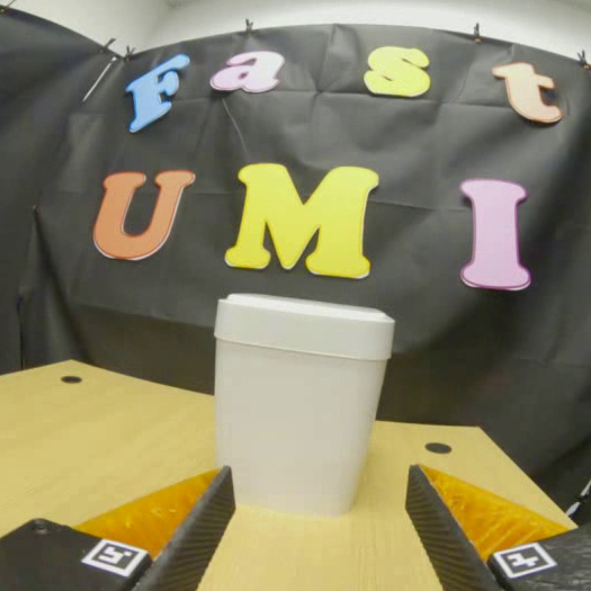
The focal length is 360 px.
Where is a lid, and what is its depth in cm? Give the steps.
Pixel: (279, 323)
Opposite edges: (217, 315), (391, 337)
Size in pixels = sqrt((391 - 217)^2 + (337 - 315)^2) = 175 px
Physical size ≈ 19.1 cm
Depth = focal length * physical size / size in pixels = 360 * 19.1 / 175 = 39.3 cm
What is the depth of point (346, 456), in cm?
39.4
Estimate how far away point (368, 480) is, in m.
0.520
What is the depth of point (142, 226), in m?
0.867
